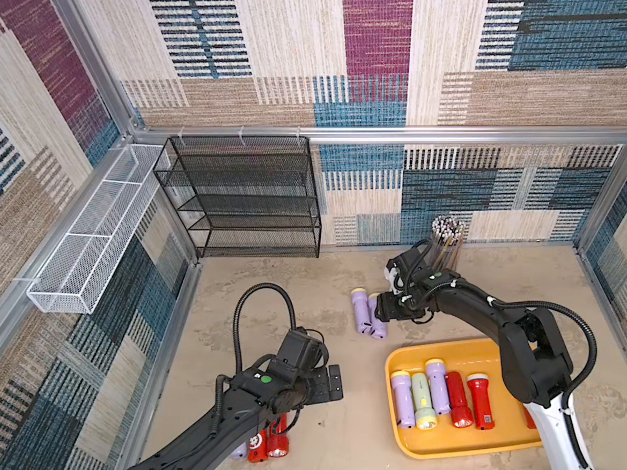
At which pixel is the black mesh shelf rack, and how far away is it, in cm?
(235, 193), 111.0 cm
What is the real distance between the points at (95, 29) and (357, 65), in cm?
51.3
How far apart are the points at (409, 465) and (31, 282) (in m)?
0.747
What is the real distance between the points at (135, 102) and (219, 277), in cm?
47.1
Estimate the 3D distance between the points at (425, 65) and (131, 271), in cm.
81.3
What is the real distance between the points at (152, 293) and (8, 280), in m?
0.417
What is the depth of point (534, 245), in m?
1.255
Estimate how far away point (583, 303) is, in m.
1.108
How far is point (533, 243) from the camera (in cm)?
126.2
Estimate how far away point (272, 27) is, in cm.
79.0
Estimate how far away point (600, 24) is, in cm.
80.0
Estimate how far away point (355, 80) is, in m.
0.877
